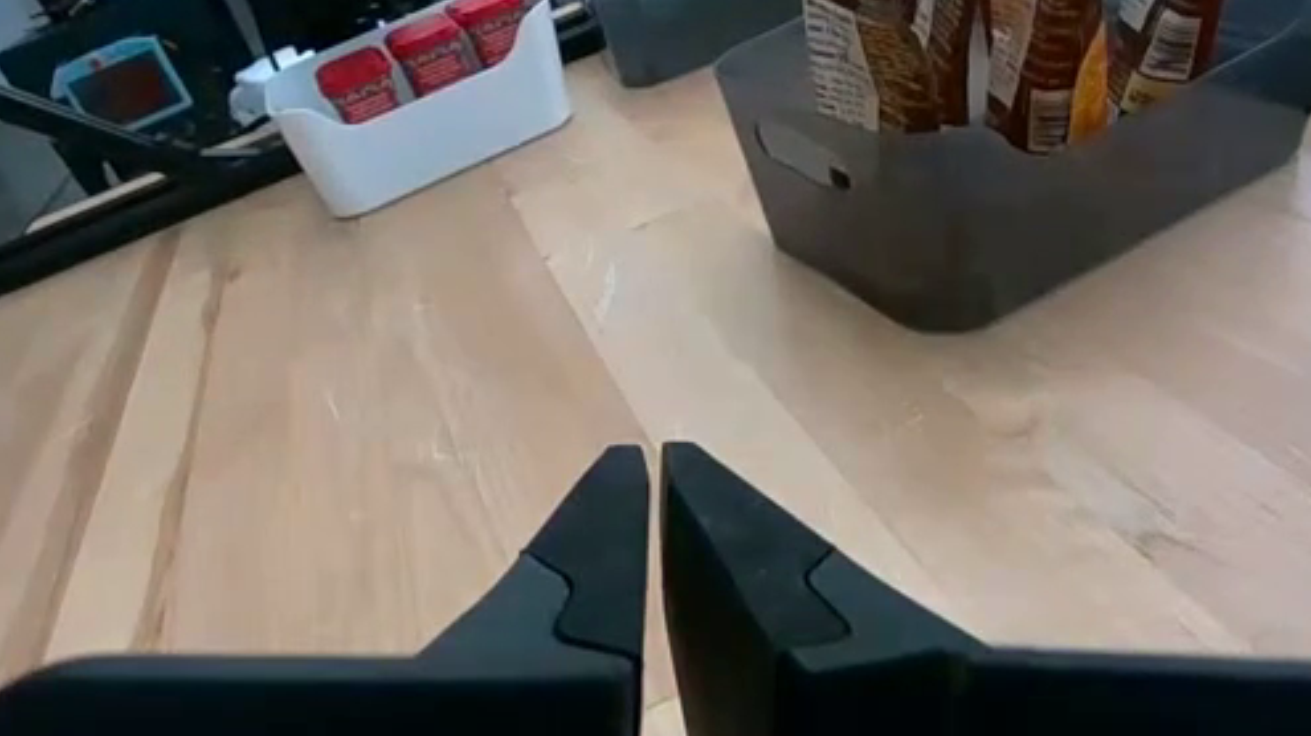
Left or right: in which direction does the red-lidded spice container near 358,78 need to move to be horizontally centred, with the camera kept still? Right
Is the red-lidded spice container near 358,78 narrow enough for the fingers, given they open to 0.02 m? (yes/no) No
From the camera's view, compared with the white tray near 369,162, is the dark bin near 952,223 right or left? Right
In this photo, would you say the red-lidded spice container near 358,78 is down or up from the dark bin near 952,223? Up
Would carrying the red-lidded spice container near 358,78 to the dark bin near 952,223 move it farther from the camera or closer to the camera? Closer
